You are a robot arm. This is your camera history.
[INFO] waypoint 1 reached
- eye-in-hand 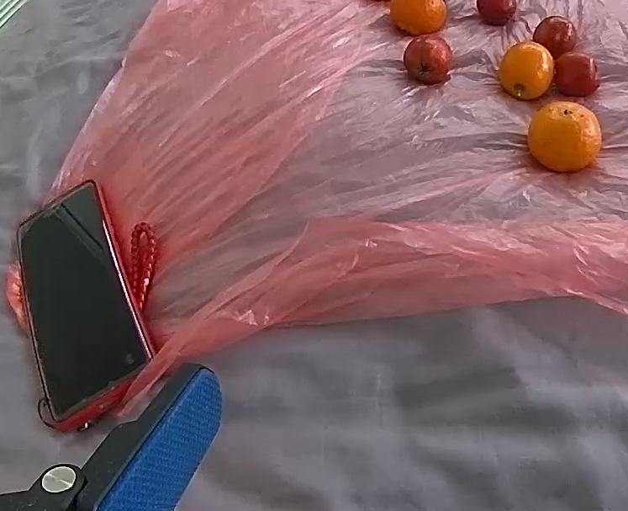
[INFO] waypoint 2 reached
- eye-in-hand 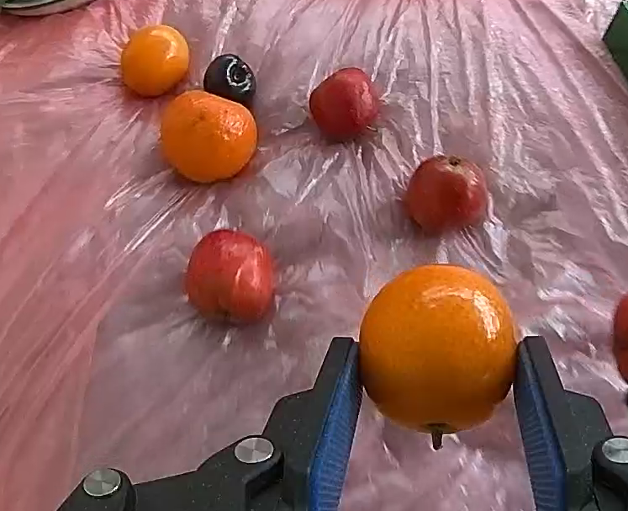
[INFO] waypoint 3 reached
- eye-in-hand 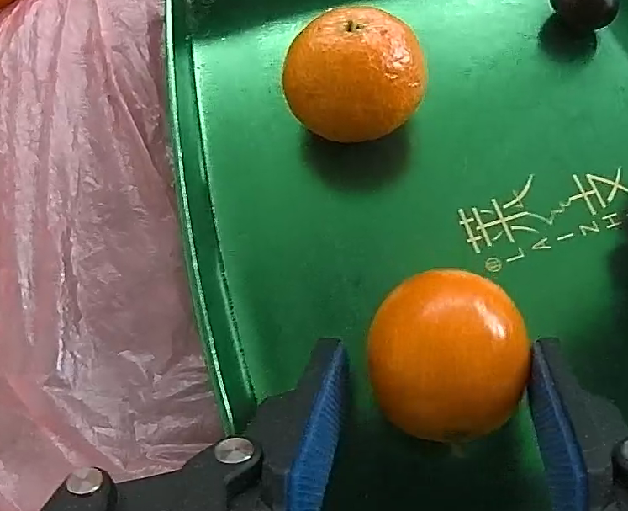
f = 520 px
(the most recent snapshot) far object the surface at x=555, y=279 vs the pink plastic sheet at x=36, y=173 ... pink plastic sheet at x=36, y=173
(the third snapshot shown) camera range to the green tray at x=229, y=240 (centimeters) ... 16.0
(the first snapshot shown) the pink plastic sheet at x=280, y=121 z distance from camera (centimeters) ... 32.3
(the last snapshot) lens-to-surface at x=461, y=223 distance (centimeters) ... 15.3
